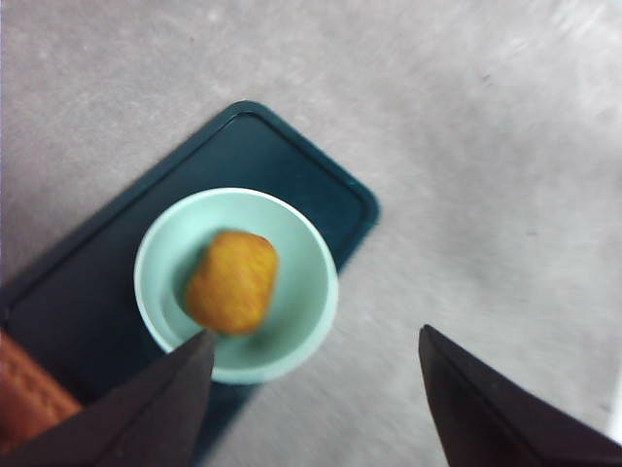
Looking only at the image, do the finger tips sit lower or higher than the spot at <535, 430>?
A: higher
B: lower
A
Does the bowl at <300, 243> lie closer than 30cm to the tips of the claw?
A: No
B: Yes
B
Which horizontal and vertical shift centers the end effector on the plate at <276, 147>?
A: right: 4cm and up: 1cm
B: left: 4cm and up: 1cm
B
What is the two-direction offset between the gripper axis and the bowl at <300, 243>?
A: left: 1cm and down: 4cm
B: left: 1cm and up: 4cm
A
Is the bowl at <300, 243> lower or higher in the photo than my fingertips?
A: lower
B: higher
B
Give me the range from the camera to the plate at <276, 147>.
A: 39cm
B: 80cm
A
